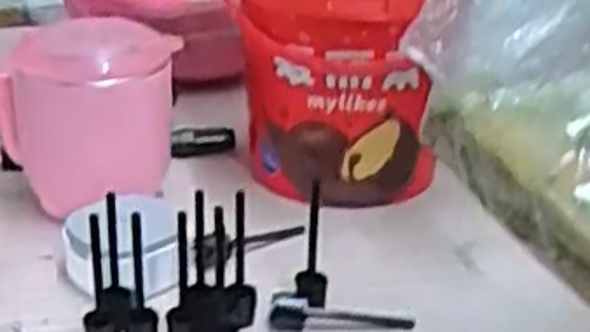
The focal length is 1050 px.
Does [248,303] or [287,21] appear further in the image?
[287,21]

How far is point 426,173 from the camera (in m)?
0.573

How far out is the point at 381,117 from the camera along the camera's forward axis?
1.739ft

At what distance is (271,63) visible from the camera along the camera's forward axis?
0.538 m

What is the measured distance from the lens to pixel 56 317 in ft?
1.496

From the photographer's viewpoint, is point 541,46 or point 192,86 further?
point 192,86

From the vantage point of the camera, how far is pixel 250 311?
0.456m

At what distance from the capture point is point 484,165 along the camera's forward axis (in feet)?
1.055

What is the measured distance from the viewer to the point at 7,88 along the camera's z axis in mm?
530

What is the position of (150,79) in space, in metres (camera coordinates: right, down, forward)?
(-0.069, -0.042, 0.504)

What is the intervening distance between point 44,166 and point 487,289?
0.243m

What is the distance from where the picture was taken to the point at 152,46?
1.694 ft

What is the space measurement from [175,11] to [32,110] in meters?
0.162

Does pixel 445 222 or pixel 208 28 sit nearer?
pixel 445 222

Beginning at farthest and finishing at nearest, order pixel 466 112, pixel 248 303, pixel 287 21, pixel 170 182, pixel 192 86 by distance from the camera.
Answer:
pixel 192 86, pixel 170 182, pixel 287 21, pixel 248 303, pixel 466 112

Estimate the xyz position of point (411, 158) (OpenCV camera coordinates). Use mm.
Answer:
(61, -4, 548)

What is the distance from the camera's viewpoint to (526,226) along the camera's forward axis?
0.293 metres

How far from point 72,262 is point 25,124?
0.291 ft

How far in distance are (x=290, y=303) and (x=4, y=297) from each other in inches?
5.04

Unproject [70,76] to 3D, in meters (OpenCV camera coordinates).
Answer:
(-0.108, -0.043, 0.501)

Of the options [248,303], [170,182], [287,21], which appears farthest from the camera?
[170,182]

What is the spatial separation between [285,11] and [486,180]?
210 mm

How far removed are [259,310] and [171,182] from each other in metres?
0.176
